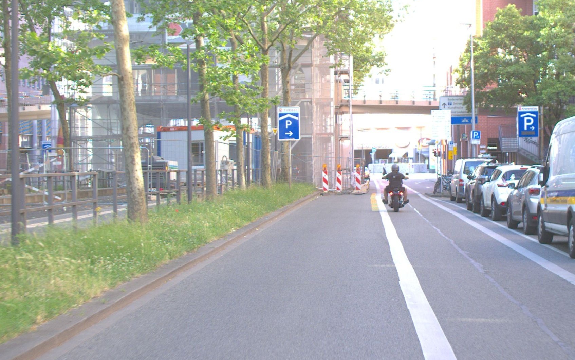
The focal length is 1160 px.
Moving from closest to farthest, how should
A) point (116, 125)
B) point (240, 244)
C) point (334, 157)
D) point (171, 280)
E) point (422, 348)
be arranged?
point (422, 348) < point (171, 280) < point (240, 244) < point (334, 157) < point (116, 125)

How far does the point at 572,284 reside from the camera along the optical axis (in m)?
15.2

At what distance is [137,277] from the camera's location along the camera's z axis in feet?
45.6

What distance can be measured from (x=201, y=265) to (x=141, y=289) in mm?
3955

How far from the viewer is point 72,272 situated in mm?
12138

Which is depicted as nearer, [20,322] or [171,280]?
[20,322]

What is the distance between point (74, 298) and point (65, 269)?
44.1 inches

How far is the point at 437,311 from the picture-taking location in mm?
12083

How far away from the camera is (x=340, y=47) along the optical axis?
218 ft

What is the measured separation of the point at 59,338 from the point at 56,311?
3.87 feet

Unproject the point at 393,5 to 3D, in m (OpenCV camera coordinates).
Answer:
(5.37, -8.77, 58.97)

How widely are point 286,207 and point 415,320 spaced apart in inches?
950

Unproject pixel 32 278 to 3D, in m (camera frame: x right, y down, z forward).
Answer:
(-2.67, 1.03, 12.15)

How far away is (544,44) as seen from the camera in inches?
2326

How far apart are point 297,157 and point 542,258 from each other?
43.5m

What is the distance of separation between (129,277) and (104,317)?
113 inches

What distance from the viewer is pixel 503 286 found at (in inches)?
582

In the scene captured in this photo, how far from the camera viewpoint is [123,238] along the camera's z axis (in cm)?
1578

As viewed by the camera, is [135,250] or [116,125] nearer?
[135,250]

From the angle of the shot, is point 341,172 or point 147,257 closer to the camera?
point 147,257

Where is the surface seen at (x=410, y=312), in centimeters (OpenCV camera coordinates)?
(127, 135, 1201)

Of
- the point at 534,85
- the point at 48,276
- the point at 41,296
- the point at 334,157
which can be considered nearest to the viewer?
the point at 41,296

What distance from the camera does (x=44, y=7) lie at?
199 feet
